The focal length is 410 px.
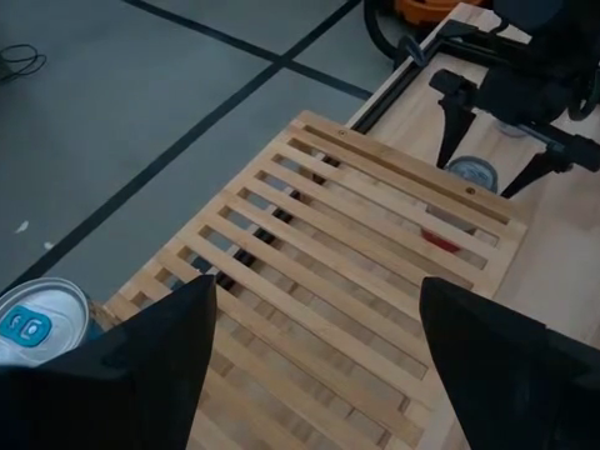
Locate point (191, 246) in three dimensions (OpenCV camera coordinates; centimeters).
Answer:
(-9.7, 2.0, 35.9)

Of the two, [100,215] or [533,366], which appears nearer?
[533,366]

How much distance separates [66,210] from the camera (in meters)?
1.687

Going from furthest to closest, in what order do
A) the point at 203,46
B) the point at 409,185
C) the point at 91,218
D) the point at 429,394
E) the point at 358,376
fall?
the point at 203,46, the point at 91,218, the point at 409,185, the point at 358,376, the point at 429,394

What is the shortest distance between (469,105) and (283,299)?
287 mm

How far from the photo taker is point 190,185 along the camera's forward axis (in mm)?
1738

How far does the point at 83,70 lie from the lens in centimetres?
225.5

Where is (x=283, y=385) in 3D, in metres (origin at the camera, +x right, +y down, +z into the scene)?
(-0.012, 0.116, 0.290)

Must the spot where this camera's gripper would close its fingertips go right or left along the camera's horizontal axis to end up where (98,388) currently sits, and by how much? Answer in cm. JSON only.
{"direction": "left", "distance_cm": 3.3}

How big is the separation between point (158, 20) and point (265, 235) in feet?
8.678

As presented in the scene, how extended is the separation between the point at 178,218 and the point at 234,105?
709mm

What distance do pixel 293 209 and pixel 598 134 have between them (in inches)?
22.01

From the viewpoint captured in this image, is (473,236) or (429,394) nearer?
(429,394)

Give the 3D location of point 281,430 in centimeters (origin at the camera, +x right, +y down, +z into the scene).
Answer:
(-1.2, 14.0, 27.2)

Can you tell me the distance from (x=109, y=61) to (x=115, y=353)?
265.2 cm

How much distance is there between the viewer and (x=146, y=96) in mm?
2102

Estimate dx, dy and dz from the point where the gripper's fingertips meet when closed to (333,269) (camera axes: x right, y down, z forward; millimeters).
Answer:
(20, 17, 229)

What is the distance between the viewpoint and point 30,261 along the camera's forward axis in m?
1.546

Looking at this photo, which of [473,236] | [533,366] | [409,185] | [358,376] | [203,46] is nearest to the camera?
[533,366]

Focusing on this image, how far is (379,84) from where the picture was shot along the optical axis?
207.7 cm

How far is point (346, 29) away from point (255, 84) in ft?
2.298

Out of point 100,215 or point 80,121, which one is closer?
point 100,215

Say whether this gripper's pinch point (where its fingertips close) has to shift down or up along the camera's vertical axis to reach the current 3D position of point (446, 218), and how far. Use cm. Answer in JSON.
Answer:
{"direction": "up", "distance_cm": 2.6}

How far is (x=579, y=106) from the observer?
41.0cm

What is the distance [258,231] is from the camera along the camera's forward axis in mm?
381

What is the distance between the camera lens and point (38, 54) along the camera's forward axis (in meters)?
2.368

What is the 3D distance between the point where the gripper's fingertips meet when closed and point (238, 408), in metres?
0.211
